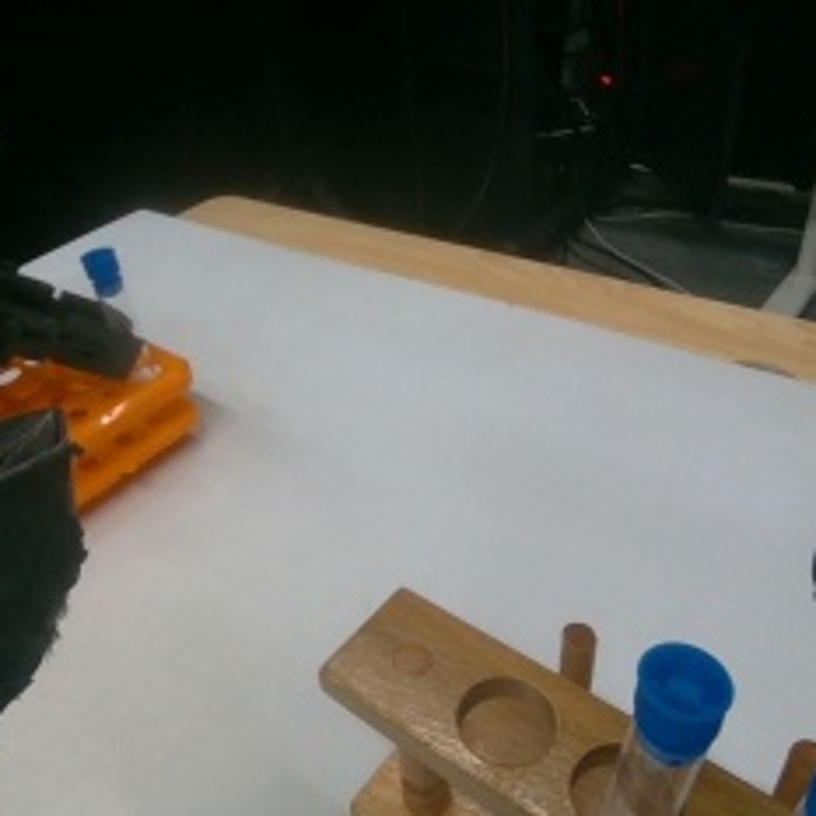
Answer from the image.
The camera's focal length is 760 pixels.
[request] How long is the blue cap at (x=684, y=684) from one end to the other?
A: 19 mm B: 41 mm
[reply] A: 19 mm
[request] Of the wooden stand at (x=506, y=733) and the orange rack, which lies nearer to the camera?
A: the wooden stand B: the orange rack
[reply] A: the wooden stand
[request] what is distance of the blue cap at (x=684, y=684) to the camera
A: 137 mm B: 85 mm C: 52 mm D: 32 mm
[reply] A: 137 mm
